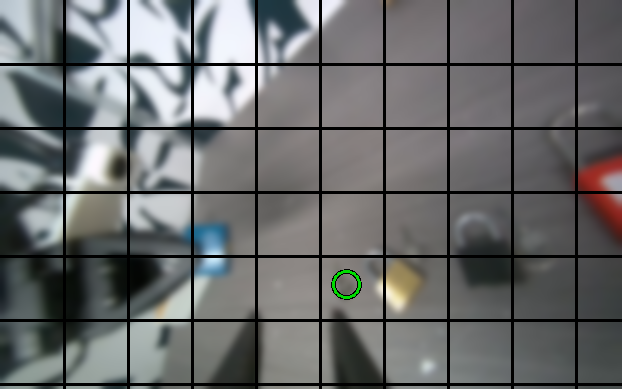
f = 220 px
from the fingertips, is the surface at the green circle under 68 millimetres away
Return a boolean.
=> False
